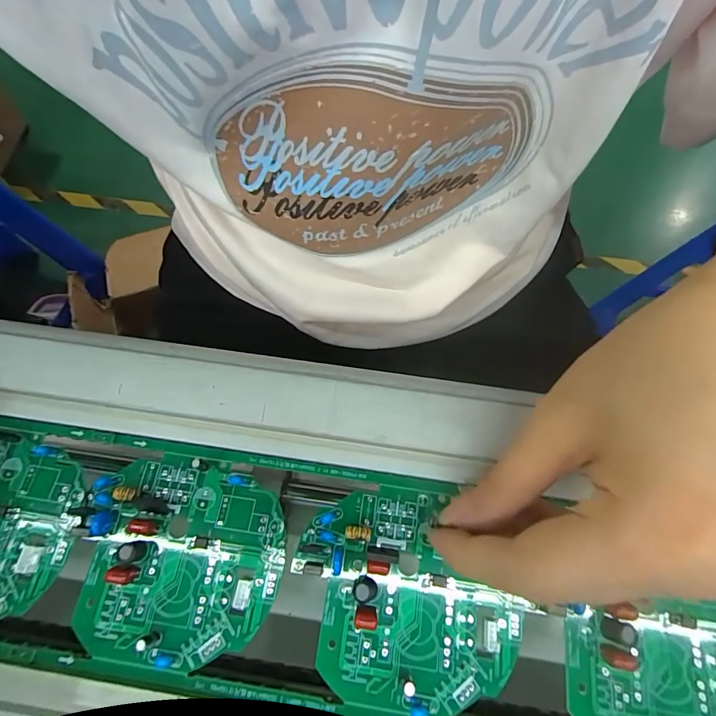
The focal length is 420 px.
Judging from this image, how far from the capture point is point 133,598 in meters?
0.181

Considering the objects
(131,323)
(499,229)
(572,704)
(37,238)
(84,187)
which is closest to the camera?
(572,704)

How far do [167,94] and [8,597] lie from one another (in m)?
0.232

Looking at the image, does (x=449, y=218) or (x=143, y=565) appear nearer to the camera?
(x=143, y=565)

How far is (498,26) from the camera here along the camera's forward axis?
14.2 centimetres

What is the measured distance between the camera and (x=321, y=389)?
0.671ft

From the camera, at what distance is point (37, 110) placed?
119.0 centimetres

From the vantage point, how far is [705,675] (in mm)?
171

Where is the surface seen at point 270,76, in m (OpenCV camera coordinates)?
(-0.037, -0.118, 0.175)

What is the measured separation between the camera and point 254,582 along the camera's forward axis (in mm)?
183

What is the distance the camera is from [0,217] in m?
0.713

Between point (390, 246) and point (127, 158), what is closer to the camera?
point (390, 246)

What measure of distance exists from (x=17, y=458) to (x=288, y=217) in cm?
17.9

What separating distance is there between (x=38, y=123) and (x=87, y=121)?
5.01 inches

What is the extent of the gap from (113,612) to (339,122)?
0.235 m

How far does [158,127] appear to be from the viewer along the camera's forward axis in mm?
208

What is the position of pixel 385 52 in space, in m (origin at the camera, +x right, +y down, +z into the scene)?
(0.010, -0.117, 0.159)

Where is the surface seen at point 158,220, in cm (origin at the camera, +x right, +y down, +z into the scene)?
(-58.6, -40.4, 122.3)

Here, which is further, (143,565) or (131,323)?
(131,323)

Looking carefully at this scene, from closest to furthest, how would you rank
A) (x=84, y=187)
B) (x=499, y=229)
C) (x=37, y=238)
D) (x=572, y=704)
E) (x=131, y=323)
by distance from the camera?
(x=572, y=704), (x=499, y=229), (x=37, y=238), (x=131, y=323), (x=84, y=187)

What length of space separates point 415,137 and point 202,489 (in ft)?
0.610

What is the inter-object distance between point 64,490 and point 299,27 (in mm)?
223

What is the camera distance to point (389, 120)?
17.3 centimetres
